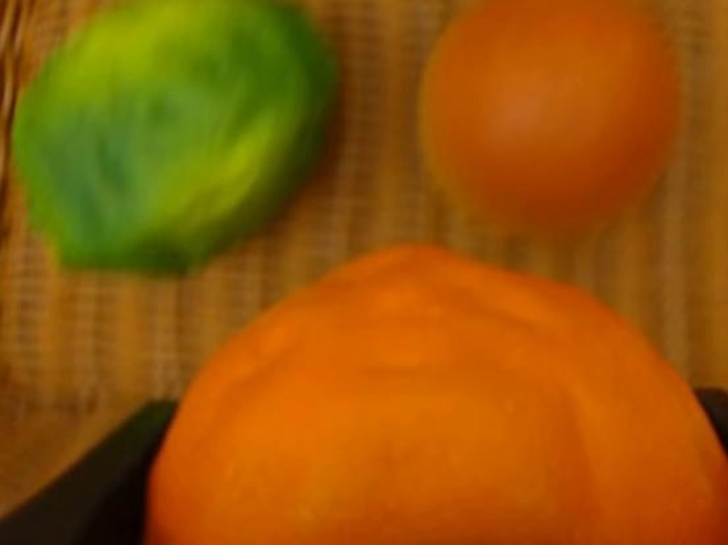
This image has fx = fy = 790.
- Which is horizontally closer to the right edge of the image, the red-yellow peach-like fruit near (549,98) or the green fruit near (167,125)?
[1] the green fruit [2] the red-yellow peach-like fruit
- [2] the red-yellow peach-like fruit
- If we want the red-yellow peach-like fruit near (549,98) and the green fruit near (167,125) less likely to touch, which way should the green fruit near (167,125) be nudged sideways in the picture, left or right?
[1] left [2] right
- [1] left
